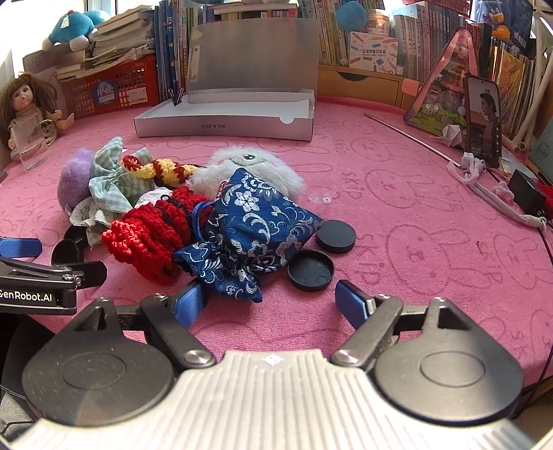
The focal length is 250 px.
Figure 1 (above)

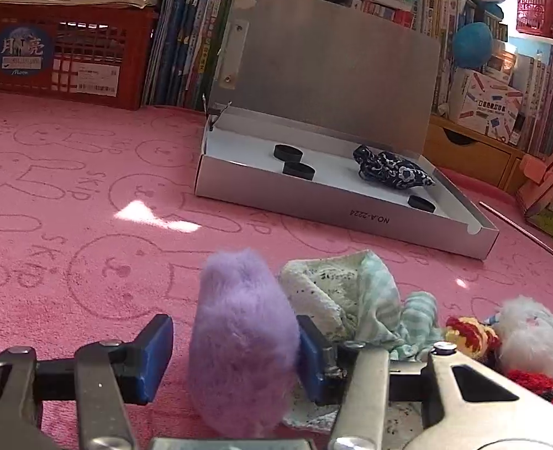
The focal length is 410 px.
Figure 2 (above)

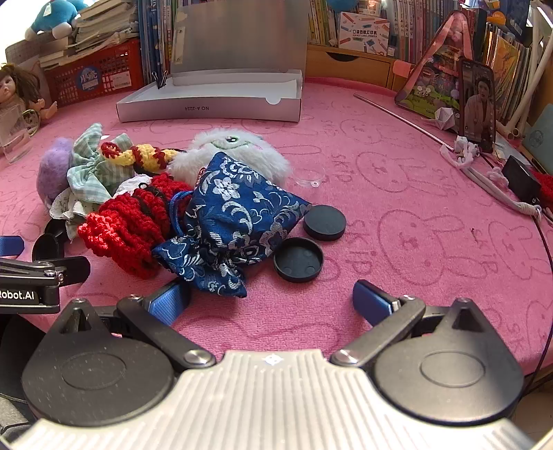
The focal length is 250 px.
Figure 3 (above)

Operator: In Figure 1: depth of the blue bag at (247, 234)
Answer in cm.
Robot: 16.2
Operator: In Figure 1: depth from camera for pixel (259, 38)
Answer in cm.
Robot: 49.6
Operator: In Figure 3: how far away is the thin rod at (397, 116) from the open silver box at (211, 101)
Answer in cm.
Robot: 31.8
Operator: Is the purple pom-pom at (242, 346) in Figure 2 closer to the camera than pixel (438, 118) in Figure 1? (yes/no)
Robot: yes
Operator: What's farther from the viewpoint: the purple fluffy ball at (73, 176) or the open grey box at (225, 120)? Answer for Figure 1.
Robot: open grey box
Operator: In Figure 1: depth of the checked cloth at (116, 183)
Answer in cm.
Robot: 21.2
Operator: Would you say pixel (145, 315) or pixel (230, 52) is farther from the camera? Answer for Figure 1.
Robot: pixel (230, 52)
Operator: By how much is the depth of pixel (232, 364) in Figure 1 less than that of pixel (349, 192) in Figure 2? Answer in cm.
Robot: 29.0
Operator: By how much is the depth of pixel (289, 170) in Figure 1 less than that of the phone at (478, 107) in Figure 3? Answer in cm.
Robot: 8.4
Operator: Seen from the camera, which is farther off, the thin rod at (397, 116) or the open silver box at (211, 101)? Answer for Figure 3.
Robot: thin rod
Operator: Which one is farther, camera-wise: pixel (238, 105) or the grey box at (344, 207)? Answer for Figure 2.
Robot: pixel (238, 105)
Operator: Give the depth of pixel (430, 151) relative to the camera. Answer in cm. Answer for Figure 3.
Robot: 31.3
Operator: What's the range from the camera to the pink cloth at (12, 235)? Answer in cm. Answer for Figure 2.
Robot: 22.1
